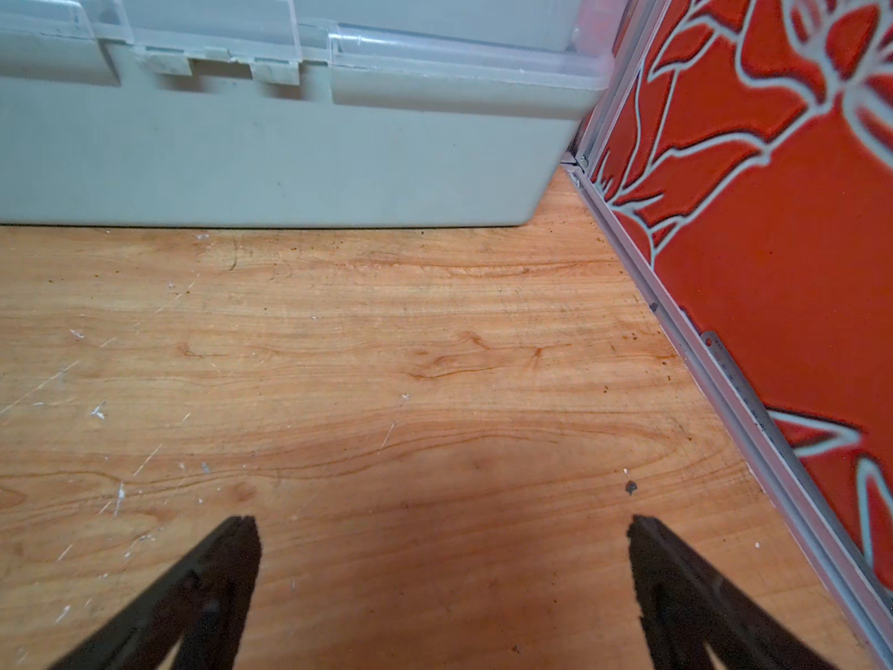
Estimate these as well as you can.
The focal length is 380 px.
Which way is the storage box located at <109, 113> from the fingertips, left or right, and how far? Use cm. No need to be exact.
left: 17

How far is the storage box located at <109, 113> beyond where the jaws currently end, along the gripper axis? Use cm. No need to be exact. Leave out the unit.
15

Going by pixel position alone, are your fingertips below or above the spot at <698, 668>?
above

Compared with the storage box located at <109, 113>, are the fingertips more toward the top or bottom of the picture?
bottom

